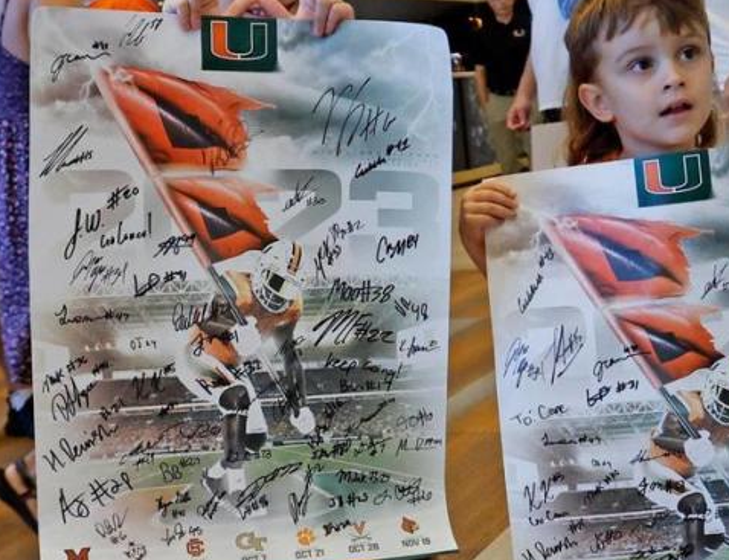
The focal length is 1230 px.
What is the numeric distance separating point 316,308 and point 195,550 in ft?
0.86

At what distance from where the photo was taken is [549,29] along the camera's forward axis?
3.07 metres

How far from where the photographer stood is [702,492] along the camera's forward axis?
124 cm

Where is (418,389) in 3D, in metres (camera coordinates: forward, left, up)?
(1.22, -0.05, -0.11)

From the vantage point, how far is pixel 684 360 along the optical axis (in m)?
1.23

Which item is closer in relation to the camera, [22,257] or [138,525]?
[138,525]

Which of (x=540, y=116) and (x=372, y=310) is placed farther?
(x=540, y=116)

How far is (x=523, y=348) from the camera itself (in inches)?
48.6

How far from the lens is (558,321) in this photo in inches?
48.5

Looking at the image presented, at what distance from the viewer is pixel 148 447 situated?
1185 millimetres

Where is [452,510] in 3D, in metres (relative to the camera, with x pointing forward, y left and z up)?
(2.47, -0.18, -0.46)

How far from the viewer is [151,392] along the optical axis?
1.18 metres

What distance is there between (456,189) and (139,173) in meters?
7.46

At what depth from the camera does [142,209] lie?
3.82ft

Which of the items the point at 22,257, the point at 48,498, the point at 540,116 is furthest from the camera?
the point at 540,116

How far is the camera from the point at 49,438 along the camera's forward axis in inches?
45.8

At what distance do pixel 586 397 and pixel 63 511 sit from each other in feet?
1.73

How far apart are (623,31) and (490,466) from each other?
161 cm

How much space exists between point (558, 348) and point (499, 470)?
1.58 metres

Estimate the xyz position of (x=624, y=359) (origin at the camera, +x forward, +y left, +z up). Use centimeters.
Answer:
(123, -26, -8)

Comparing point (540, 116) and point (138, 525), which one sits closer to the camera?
point (138, 525)

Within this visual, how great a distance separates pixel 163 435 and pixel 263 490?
11cm

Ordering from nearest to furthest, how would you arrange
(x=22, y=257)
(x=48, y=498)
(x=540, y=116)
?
(x=48, y=498), (x=22, y=257), (x=540, y=116)
